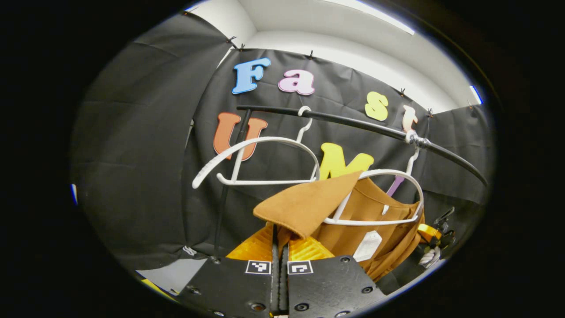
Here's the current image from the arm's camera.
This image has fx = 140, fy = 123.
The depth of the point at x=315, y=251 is 8.5 centimetres.
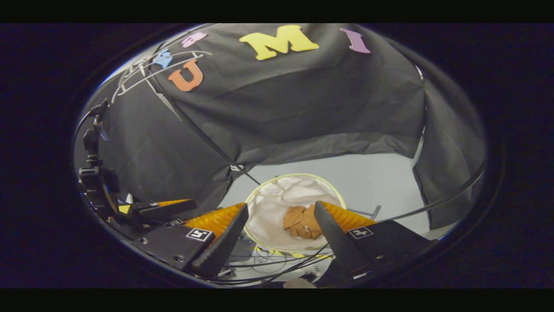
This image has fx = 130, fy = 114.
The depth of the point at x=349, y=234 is 6.9 centimetres.
